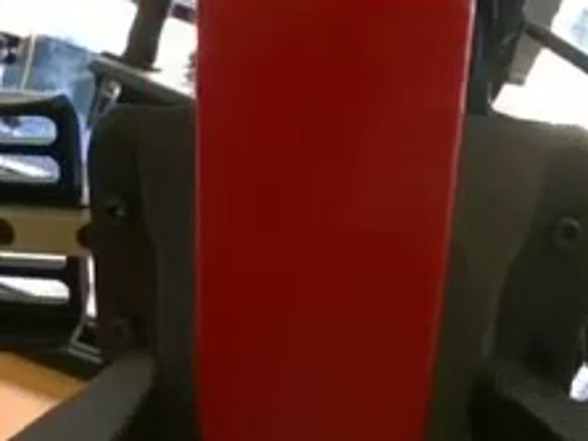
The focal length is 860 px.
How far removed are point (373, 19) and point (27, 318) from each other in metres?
0.14

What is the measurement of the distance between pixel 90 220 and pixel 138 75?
1.00 m

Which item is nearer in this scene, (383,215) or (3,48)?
(383,215)

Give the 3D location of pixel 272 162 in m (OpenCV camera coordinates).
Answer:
(-0.002, -0.006, 0.086)

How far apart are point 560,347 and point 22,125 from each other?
12.4 cm

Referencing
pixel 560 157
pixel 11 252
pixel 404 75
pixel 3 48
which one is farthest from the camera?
pixel 3 48

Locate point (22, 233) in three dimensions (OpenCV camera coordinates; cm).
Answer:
(-6.1, 0.3, 18.8)

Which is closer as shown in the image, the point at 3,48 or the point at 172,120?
the point at 172,120

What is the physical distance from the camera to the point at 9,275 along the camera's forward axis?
196mm

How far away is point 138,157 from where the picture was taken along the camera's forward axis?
0.17 m

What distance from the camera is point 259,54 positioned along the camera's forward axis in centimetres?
8.2

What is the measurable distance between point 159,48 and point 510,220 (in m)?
1.11

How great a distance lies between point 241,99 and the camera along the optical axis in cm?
8.4

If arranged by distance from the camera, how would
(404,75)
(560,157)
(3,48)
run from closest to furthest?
1. (404,75)
2. (560,157)
3. (3,48)

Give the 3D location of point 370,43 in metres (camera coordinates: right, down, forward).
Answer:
(0.007, -0.017, 0.082)

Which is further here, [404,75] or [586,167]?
[586,167]

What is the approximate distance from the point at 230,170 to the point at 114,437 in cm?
2.8

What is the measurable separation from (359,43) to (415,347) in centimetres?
3.3

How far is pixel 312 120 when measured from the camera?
0.277ft

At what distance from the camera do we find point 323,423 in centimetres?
9.6

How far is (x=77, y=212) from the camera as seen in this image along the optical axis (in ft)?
0.62

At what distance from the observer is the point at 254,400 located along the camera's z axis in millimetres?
96

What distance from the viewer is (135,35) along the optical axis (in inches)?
46.94
